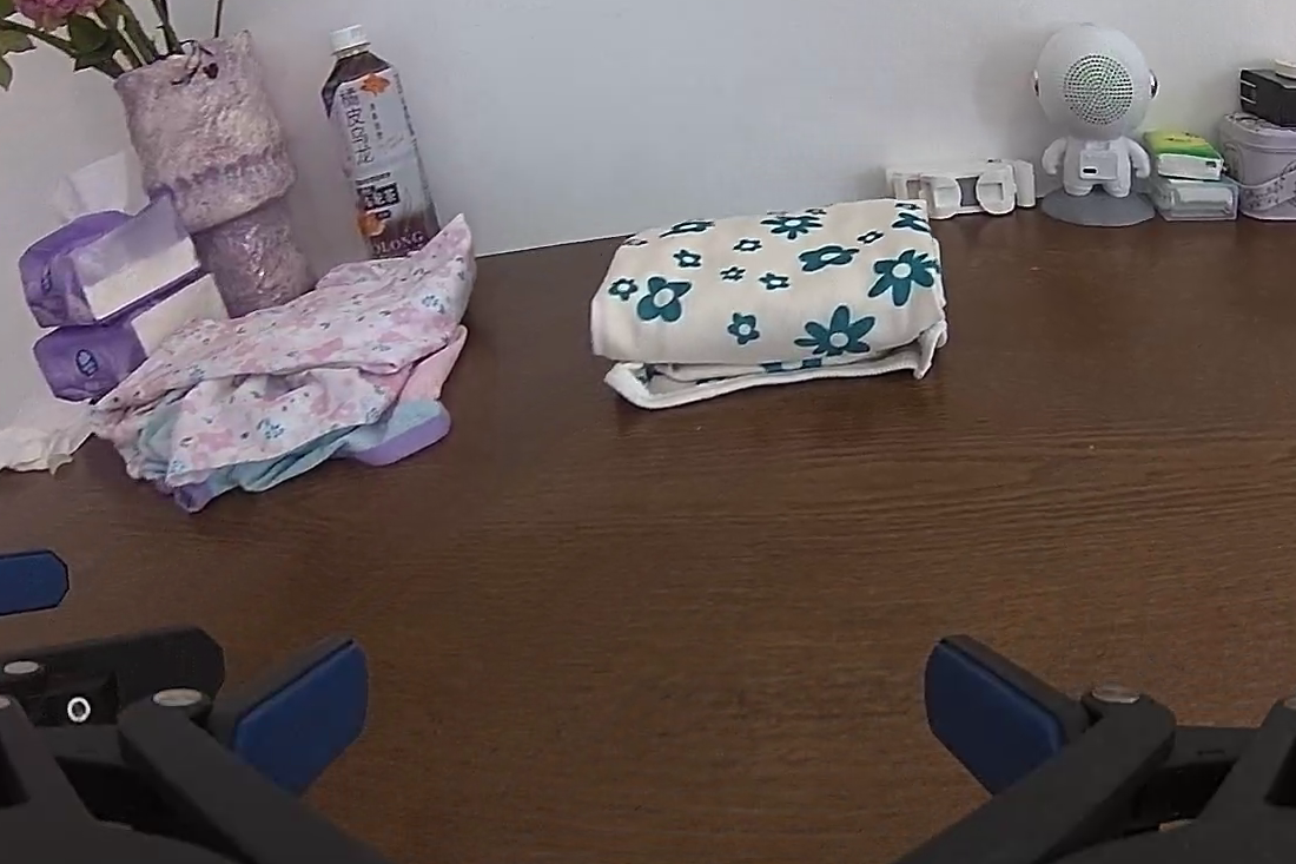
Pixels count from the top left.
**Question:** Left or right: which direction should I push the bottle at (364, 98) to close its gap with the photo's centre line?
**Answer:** right

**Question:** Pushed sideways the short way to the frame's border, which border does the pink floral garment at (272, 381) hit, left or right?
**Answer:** left

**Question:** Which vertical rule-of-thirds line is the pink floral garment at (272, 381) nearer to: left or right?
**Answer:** left

